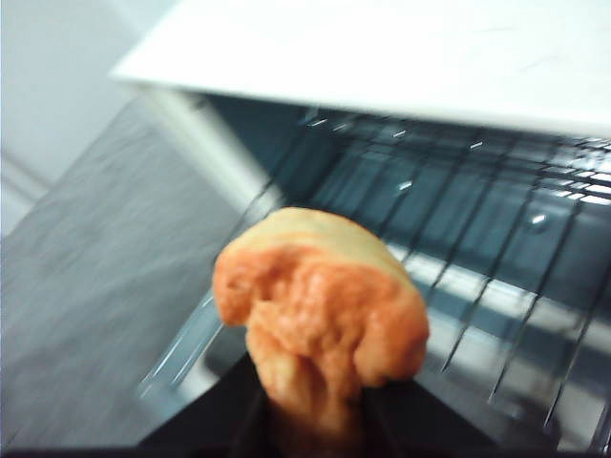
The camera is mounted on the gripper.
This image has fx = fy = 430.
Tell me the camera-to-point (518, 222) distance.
It's about 286 mm away.
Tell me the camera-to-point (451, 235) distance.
Estimated at 304 mm.
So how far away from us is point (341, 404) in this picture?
Point (341, 404) sits about 79 mm away.
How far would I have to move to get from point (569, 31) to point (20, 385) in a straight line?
About 553 mm, straight-line.
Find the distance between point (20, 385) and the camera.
Depth: 454 mm.
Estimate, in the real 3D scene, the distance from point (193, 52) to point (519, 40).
About 153 mm.
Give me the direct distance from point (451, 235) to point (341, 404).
Roughly 245 mm in a straight line.
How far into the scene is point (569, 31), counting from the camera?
Looks like 114 mm.
